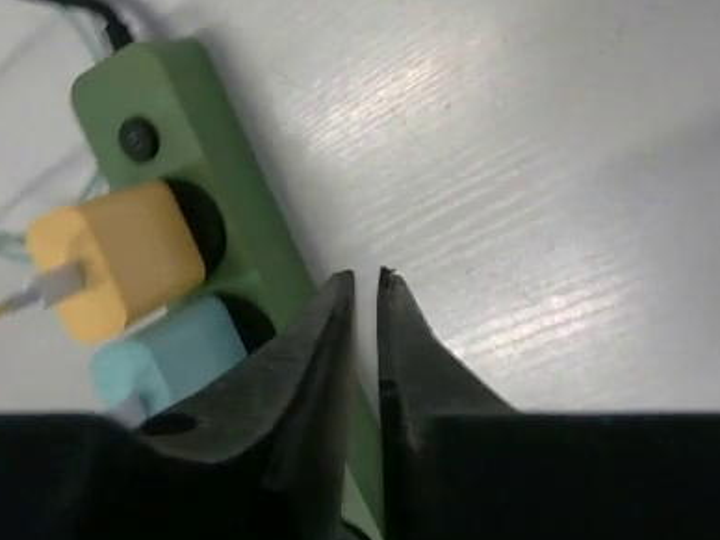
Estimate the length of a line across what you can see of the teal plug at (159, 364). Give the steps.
Physical span ≈ 4.8 cm
Endpoints: (98, 396), (235, 325)
Apparent span = sqrt((235 - 98)^2 + (396 - 325)^2) = 154 px
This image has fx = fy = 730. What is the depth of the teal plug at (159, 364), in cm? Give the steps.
Distance from the camera = focal length * physical span / apparent span = 730 * 4.8 / 154 = 22.8 cm
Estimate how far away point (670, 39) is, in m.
0.213
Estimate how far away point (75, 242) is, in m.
0.215
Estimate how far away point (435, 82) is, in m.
0.242
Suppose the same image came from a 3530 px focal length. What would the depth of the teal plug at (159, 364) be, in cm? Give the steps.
Distance from the camera = focal length * physical span / apparent span = 3530 * 4.8 / 154 = 110.0 cm
